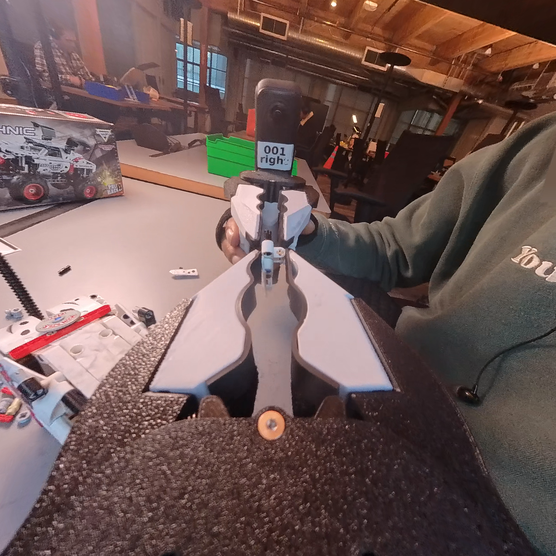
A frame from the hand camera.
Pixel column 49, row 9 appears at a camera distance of 2220 millimetres.
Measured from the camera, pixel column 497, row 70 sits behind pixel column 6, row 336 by 4424 millimetres.
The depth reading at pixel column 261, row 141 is 248 millimetres.
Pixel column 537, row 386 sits 162 millimetres from the camera.
